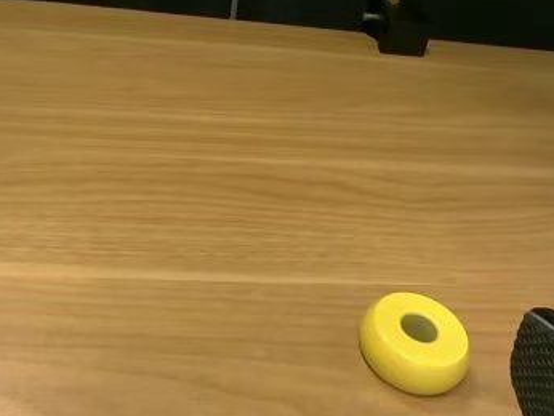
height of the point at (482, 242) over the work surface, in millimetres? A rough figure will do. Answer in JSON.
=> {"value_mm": 0}
